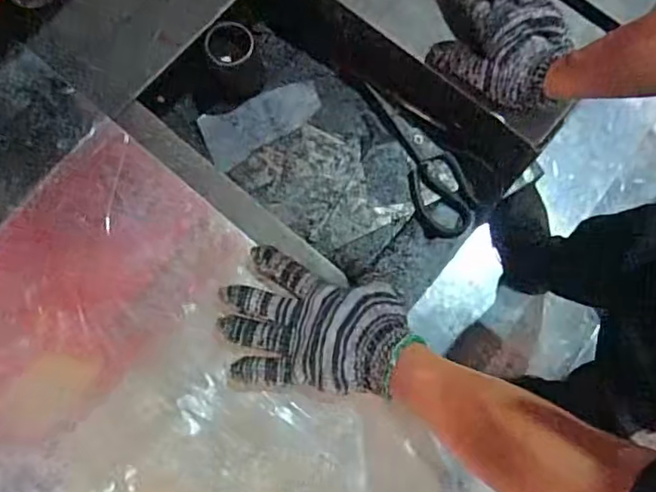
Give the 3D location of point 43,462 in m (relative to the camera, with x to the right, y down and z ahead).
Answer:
(-0.263, 0.200, 0.532)

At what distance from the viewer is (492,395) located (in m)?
0.406

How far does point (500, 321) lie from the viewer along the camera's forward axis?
1.384m

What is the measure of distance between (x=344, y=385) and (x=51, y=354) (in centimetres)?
28.5

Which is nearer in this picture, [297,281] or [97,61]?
[297,281]

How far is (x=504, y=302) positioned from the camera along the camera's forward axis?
1385 millimetres

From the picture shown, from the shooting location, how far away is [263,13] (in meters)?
0.710

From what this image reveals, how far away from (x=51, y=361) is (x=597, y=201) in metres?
1.305

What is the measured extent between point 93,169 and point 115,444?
0.903 feet

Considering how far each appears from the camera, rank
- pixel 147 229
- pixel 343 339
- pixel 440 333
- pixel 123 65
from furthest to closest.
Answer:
pixel 440 333 > pixel 123 65 > pixel 147 229 > pixel 343 339

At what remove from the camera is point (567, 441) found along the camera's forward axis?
340 millimetres

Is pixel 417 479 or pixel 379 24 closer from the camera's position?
pixel 417 479

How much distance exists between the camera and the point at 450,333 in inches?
54.45

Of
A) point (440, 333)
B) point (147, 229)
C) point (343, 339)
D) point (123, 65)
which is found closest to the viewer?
point (343, 339)

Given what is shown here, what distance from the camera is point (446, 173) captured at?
68.7 centimetres

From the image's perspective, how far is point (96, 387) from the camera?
551mm

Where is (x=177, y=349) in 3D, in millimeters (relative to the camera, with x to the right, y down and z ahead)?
(-145, 99, 554)

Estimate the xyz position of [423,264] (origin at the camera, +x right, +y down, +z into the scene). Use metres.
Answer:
(0.111, 0.021, 0.666)

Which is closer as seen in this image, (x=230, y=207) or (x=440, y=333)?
(x=230, y=207)

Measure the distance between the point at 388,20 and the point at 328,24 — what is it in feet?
0.262

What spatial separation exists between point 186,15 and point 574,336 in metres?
1.118

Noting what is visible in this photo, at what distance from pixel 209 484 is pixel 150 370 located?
11.9cm

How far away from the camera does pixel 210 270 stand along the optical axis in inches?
22.64
